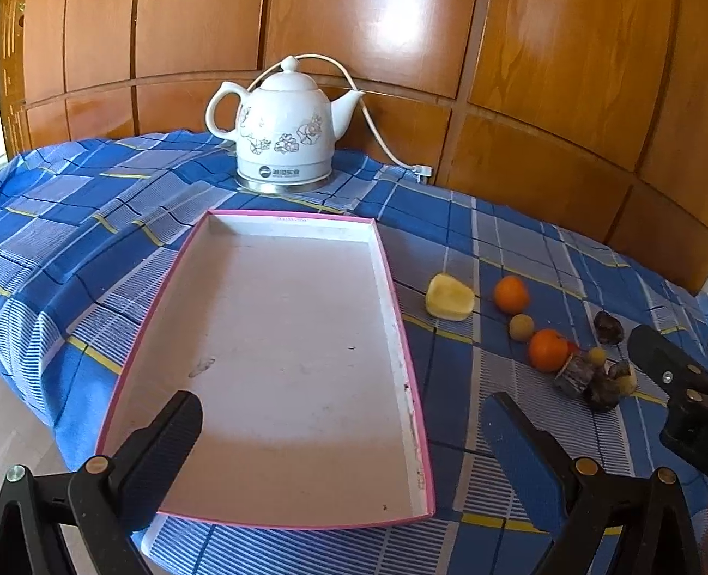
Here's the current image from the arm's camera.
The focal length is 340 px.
is the point at column 455, row 464 closer than 42 cm to the camera
(A) Yes
(B) No
A
camera distance: the point at column 479, row 402 less than the point at column 131, row 43?
(A) No
(B) Yes
B
Seen from the camera, which is farther off, the point at column 142, row 453 or the point at column 397, row 309?
(A) the point at column 397, row 309
(B) the point at column 142, row 453
A
ok so the point at column 506, row 369 and the point at column 434, row 172, which one is further away from the camera in this shot
(A) the point at column 434, row 172
(B) the point at column 506, row 369
A
how far away is the point at column 434, row 172 from the point at column 455, row 464
(A) 52.3 cm
(B) 189.0 cm
(C) 99.5 cm
(D) 27.5 cm
A
